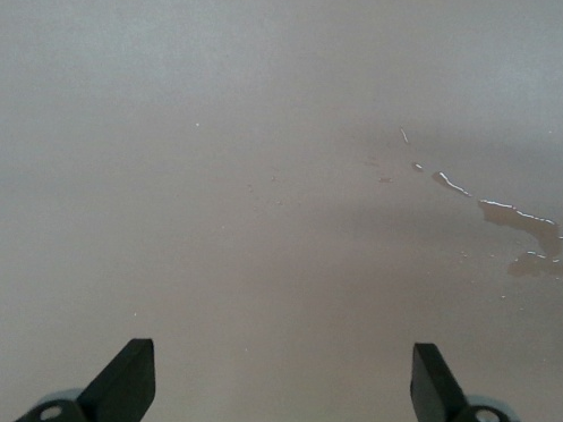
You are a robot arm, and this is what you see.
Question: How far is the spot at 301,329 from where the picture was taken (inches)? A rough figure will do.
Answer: 25 inches

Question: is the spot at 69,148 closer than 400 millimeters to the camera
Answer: No

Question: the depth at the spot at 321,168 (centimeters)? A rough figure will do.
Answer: 57 centimeters

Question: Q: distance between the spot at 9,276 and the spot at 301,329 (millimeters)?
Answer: 415 millimeters

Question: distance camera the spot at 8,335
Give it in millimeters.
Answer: 663 millimeters

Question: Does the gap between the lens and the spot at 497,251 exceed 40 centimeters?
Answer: Yes

